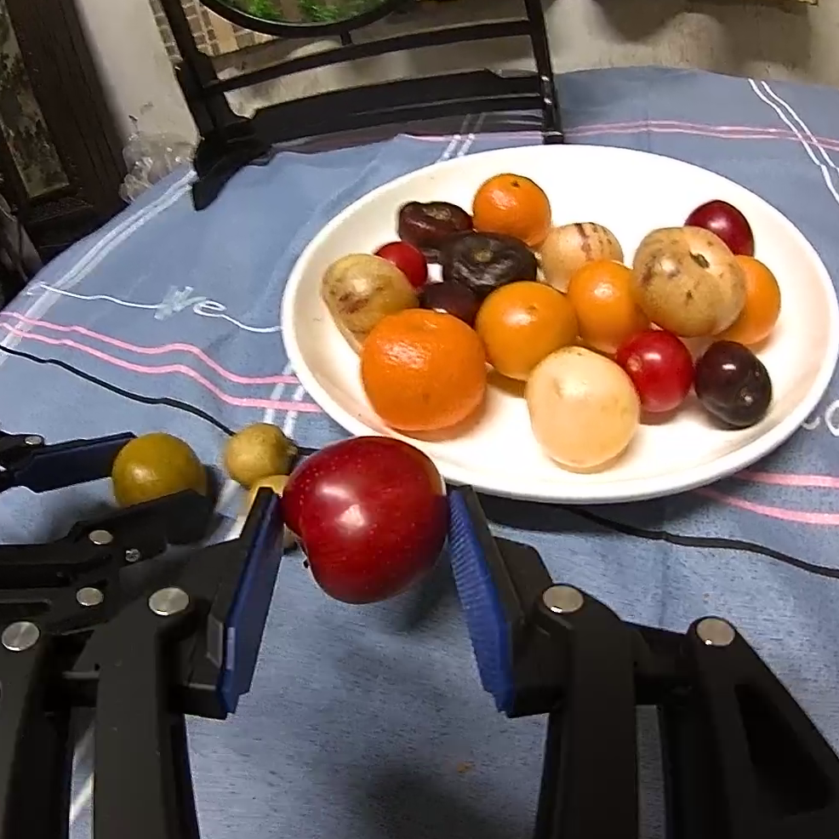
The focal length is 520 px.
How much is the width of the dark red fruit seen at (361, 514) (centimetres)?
About 3.6 cm, judging by the image.

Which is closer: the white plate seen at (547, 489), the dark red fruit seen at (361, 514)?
It looks like the dark red fruit is nearer.

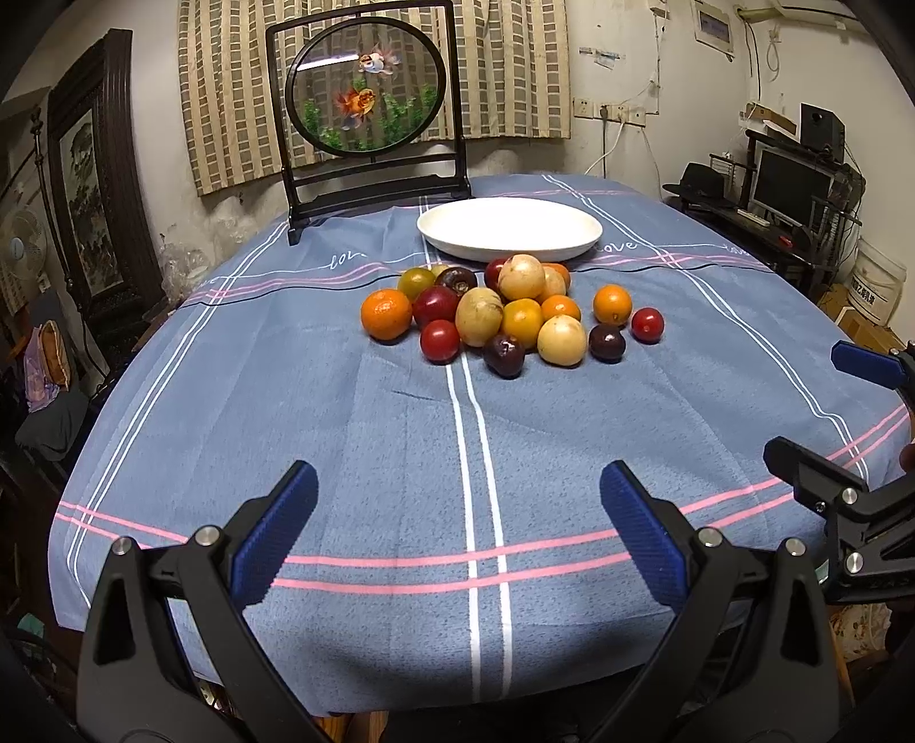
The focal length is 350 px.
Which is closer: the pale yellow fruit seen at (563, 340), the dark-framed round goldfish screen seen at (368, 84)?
It looks like the pale yellow fruit is nearer.

